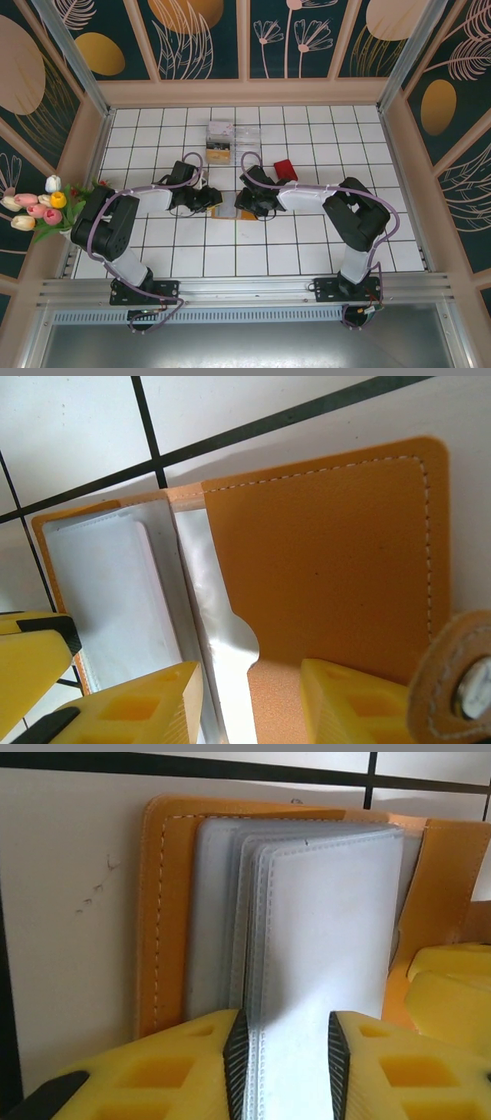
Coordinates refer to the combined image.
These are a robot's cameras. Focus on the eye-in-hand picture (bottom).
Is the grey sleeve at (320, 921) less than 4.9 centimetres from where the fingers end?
yes
